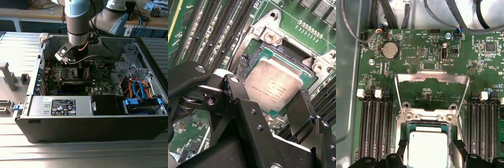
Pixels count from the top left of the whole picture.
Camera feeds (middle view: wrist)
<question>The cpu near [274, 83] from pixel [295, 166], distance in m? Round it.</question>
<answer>0.08 metres.</answer>
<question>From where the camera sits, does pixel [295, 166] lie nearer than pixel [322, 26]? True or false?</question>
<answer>True.</answer>
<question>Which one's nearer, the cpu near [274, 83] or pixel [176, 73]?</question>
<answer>Pixel [176, 73].</answer>
